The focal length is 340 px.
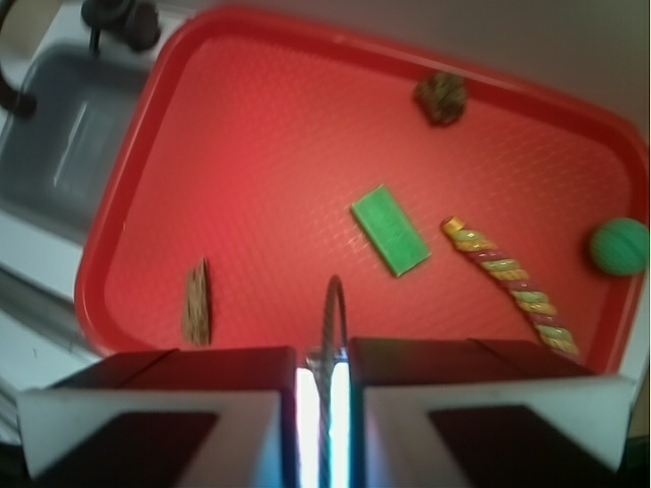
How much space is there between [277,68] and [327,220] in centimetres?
13.1

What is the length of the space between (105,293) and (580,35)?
0.438 metres

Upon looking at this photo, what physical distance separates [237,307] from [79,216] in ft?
0.567

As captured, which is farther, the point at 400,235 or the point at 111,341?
the point at 111,341

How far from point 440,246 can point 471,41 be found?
0.162m

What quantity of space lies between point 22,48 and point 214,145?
26.3cm

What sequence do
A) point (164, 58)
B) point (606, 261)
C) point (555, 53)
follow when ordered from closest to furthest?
1. point (606, 261)
2. point (555, 53)
3. point (164, 58)

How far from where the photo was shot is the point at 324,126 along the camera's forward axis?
259 millimetres

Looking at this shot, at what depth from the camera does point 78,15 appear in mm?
309

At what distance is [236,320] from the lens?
0.261m

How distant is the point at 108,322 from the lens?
274mm

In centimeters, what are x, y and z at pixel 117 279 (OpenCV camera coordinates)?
(-16.2, 2.6, 27.8)

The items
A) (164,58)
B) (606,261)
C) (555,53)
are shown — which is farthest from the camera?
(164,58)

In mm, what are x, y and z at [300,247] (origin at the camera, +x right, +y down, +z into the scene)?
(-7, -1, 256)

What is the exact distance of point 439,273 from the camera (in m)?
0.240

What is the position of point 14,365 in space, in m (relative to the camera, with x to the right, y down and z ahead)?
(-0.280, 0.111, 0.291)

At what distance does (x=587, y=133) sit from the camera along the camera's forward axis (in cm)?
22.6

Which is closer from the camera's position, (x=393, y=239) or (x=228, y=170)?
(x=393, y=239)

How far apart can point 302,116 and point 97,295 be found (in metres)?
0.226

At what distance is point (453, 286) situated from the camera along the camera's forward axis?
23.8 centimetres

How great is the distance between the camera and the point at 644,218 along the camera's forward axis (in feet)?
0.685

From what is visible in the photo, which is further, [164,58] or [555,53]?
[164,58]

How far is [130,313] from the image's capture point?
0.900 ft
